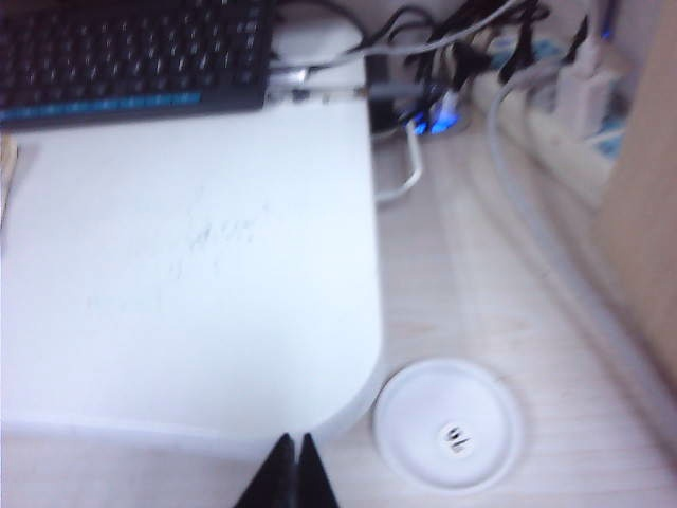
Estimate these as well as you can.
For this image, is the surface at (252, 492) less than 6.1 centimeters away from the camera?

No

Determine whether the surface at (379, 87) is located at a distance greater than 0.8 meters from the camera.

No

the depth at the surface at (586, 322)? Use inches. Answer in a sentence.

In this image, the depth of the surface at (586, 322) is roughly 10.9 inches.

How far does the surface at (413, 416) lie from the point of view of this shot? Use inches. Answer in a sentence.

The surface at (413, 416) lies at roughly 9.7 inches from the camera.

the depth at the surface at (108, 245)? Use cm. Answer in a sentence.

The surface at (108, 245) has a depth from the camera of 27.9 centimeters.

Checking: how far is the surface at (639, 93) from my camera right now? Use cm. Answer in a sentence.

Measured from the camera, the surface at (639, 93) is 25.0 centimeters away.

